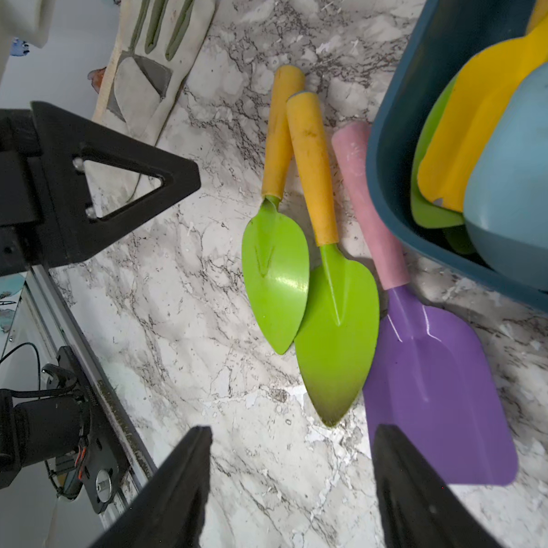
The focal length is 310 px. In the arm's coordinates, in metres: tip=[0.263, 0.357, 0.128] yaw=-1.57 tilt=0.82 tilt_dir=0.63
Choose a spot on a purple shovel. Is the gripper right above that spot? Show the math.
Purple shovel: at (429, 387)
Where the gripper would land: (383, 390)
Error right in the picture ≈ 0.026 m
Error up in the picture ≈ 0.003 m
Picture right, in the arm's axes = (cos(yaw), sin(yaw)) = (cos(-1.57), sin(-1.57)) = (0.001, -1.000)
Picture up, in the arm's axes = (-sin(yaw), cos(yaw)) = (1.000, 0.001)
Move = error right × picture right + error up × picture up = 0.026 × (0.001, -1.000) + 0.003 × (1.000, 0.001) = (0.003, -0.026) m
Goal = tip + move = (0.263, 0.357) + (0.003, -0.026) = (0.266, 0.331) m
Length of the move = √(0.003² + (-0.026)²) = 0.026 m
Lined up (within 0.02 m)? 0.026 ≥ 0.02, so no
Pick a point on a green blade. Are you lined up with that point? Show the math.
Green blade: at (335, 341)
Where the gripper would land: (383, 390)
Error right in the picture ≈ -0.032 m
Error up in the picture ≈ 0.026 m
Picture right, in the arm's axes = (cos(yaw), sin(yaw)) = (cos(-1.57), sin(-1.57)) = (0.001, -1.000)
Picture up, in the arm's axes = (-sin(yaw), cos(yaw)) = (1.000, 0.001)
Move = error right × picture right + error up × picture up = -0.032 × (0.001, -1.000) + 0.026 × (1.000, 0.001) = (0.026, 0.032) m
Goal = tip + move = (0.263, 0.357) + (0.026, 0.032) = (0.289, 0.389) m
Length of the move = √(0.026² + 0.032²) = 0.041 m
Lined up (within 0.02 m)? 0.041 ≥ 0.02, so no
